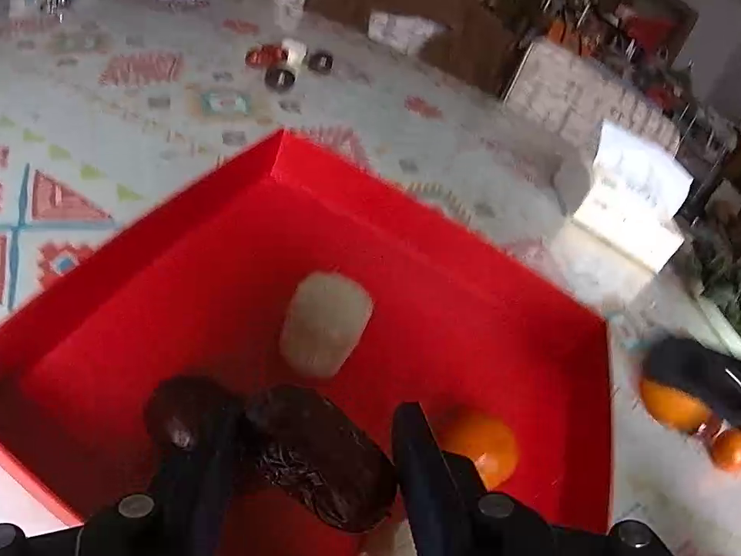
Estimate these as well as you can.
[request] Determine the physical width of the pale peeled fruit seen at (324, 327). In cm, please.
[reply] Approximately 3.1 cm
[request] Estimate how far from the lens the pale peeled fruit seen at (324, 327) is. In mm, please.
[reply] Approximately 182 mm
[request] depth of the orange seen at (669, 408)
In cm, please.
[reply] Approximately 13.9 cm
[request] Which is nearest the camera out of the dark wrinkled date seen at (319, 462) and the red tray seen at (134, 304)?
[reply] The dark wrinkled date
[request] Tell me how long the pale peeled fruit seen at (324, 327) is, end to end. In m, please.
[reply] Approximately 0.045 m
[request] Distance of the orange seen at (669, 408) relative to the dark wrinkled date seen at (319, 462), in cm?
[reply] Approximately 13.8 cm
